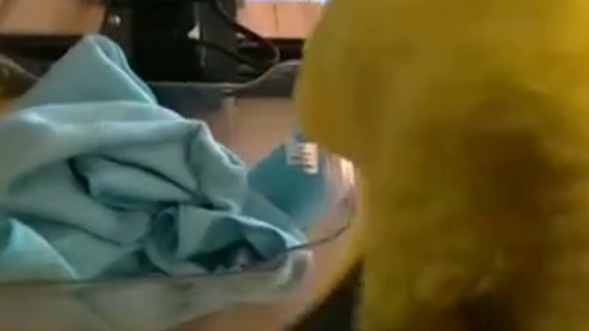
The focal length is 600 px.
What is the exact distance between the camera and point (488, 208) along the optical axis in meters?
0.058

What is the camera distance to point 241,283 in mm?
363

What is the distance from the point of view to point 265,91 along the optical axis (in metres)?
0.580

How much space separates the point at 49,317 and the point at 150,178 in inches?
3.62

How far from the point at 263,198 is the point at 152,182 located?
0.085 meters

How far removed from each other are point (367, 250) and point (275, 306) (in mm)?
358

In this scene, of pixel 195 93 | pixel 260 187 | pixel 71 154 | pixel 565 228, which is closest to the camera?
pixel 565 228

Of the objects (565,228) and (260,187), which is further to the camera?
(260,187)

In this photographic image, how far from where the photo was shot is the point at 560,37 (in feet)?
0.168

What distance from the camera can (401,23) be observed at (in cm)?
6.2

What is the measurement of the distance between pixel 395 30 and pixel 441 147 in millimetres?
14

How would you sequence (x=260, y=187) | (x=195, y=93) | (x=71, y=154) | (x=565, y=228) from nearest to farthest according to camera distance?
(x=565, y=228) < (x=71, y=154) < (x=260, y=187) < (x=195, y=93)

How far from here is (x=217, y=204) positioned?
0.378m

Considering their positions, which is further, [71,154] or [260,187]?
[260,187]

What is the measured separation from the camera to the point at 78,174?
36.4cm

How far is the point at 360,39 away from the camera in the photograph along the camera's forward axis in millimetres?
68

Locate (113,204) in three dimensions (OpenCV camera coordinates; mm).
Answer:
(-99, 21, 364)

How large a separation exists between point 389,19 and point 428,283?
0.092ft

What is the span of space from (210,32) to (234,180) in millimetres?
253

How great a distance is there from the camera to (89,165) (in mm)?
361

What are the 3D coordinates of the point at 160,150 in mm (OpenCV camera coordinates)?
(-77, -9, 377)

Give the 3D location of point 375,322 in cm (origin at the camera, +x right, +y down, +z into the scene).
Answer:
(0.9, 1.7, 6.4)
